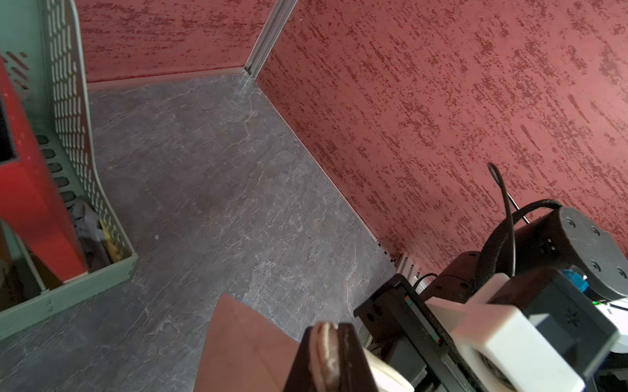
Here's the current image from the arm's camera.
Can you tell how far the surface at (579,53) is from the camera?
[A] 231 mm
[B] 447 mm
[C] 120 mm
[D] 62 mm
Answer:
B
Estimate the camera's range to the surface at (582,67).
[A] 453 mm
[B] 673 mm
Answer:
A
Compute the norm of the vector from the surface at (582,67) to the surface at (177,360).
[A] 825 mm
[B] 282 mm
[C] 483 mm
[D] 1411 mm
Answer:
A
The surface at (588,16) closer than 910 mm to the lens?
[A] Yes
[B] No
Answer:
A
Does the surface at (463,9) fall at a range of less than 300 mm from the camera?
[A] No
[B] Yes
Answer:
A
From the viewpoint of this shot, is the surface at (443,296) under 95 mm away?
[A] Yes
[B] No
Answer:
B
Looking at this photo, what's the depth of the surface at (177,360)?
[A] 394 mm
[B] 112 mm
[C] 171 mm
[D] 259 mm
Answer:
A
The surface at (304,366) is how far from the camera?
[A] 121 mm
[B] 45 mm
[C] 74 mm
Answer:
C
